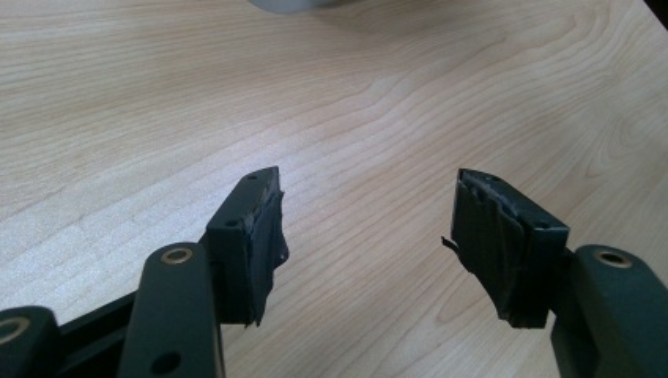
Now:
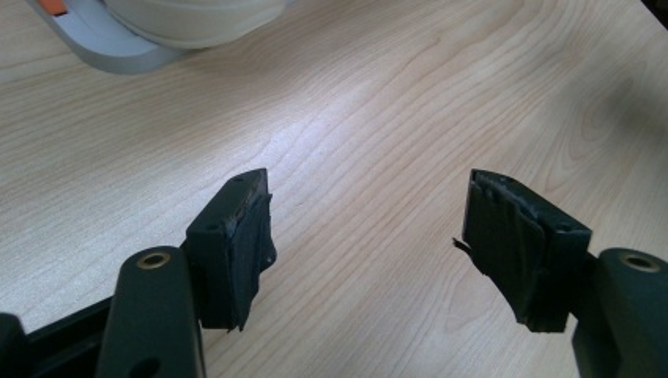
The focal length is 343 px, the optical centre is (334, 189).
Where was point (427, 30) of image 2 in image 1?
[495, 30]
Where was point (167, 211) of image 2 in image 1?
[297, 116]
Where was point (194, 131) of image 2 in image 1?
[318, 64]
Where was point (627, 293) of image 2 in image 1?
on the gripper
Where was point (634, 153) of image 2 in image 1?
[665, 166]
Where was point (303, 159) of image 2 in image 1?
[396, 104]
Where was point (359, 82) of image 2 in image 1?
[441, 57]
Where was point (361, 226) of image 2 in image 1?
[438, 163]
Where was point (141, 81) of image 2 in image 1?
[282, 19]
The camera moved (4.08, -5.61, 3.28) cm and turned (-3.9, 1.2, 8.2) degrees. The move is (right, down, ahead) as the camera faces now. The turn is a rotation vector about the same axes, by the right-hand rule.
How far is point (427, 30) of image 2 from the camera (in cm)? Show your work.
In image 1: (495, 30)
Lens distortion: small
Corrected for the turn = (495, 30) rotated by (3.9, -1.2, -8.2) degrees = (466, -19)
Shift in y = -19 - 30 = -49 px
Pixels from centre = -19 - 189 = -208 px
Depth = (focal length * move down - pixels from centre * move ahead) / shift = (343 * (-5.61) - (-208) * 3.28) / (-49) = (-1924.23 - (-682.24)) / (-49) = -1241.99 / (-49) = 25.3 cm
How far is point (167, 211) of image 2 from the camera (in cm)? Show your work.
In image 1: (297, 116)
Lens distortion: small
Corrected for the turn = (297, 116) rotated by (3.9, -1.2, -8.2) degrees = (277, 98)
Shift in y = 98 - 211 = -113 px
Pixels from centre = 98 - 189 = -91 px
Depth = (focal length * move down - pixels from centre * move ahead) / shift = (343 * (-5.61) - (-91) * 3.28) / (-113) = (-1924.23 - (-298.48)) / (-113) = -1625.75 / (-113) = 14.4 cm
